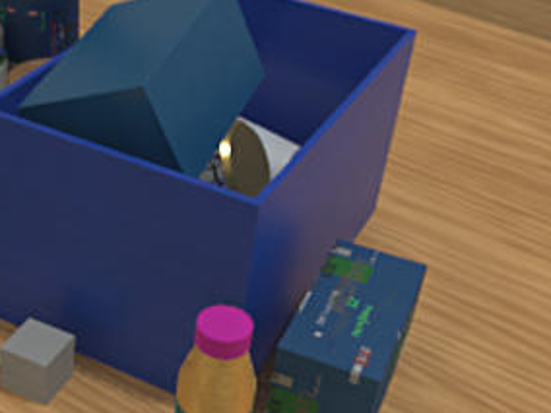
What's the depth of the cube at pixel (37, 361) in this frame? Measure in millimetres.
=> About 629 mm.
Judging from the image, how far is point (200, 28) from the cube at pixel (37, 361)? Measure in millimetres.
=> About 242 mm.
Give an estimate of the distance between point (383, 68) and point (130, 289). Measure in millimetres.
=> About 250 mm.
Can you tell how far point (200, 28) is from the camera? Measure in millimetres.
=> About 659 mm.
is point (2, 45) more distant from the lens than point (379, 375)
=> Yes.
What's the z-distance of point (167, 127) from the camera? Measure in millimetres.
=> About 615 mm.
distance from camera to point (383, 68)? Measure in millimetres.
=> About 743 mm.
Now find how far point (379, 375) is from point (167, 127). Measure in millimetres.
=> About 197 mm.
